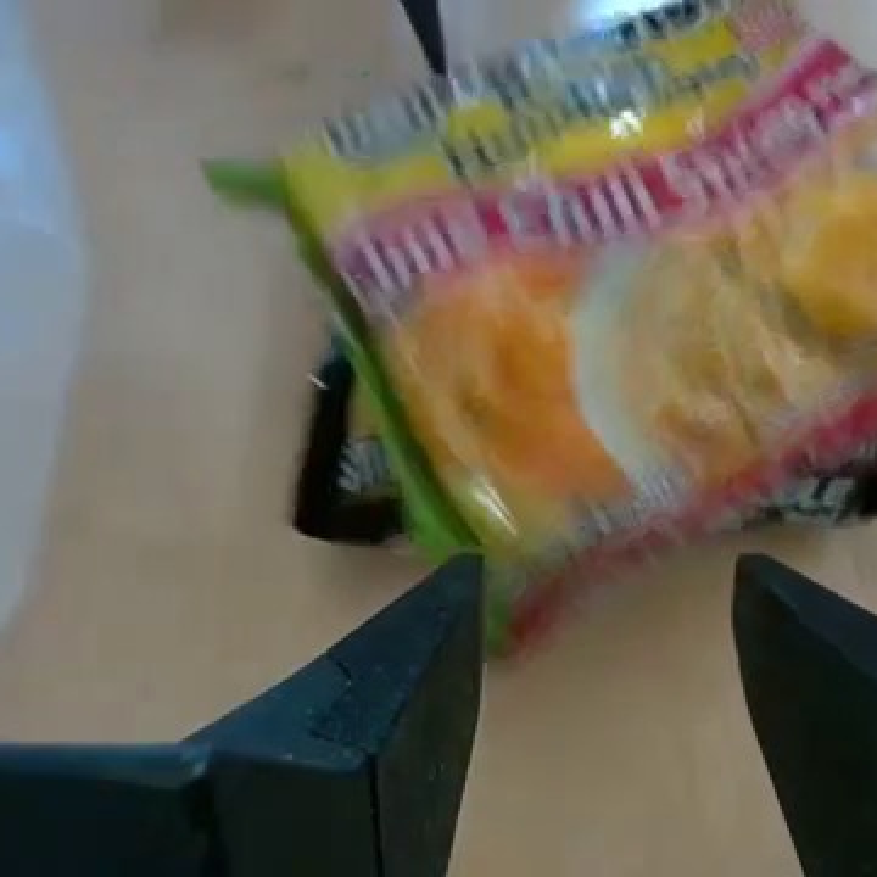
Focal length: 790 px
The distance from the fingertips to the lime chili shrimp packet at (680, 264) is 2.2 inches.
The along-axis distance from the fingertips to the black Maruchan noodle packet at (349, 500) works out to 1.7 inches.
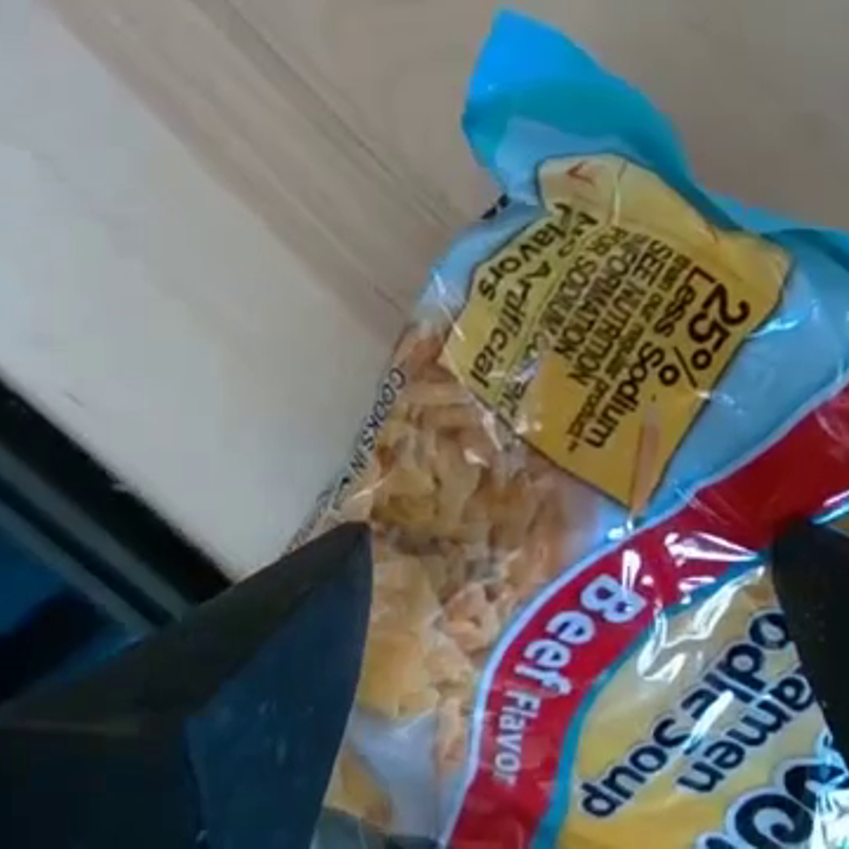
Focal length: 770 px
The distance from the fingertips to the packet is 1.2 inches.
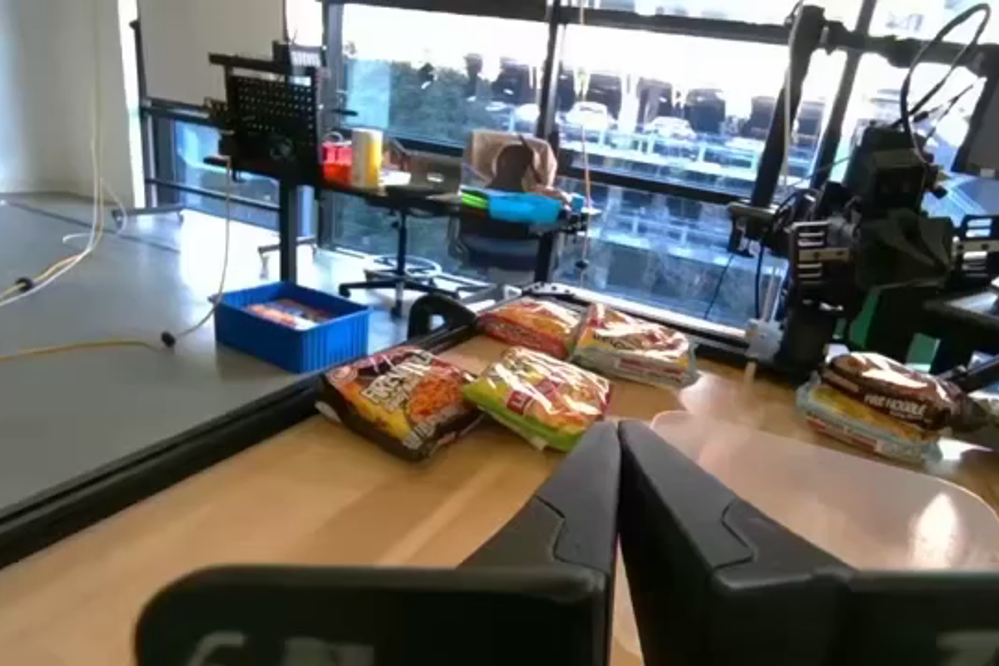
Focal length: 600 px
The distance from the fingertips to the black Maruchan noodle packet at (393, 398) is 14.6 inches.
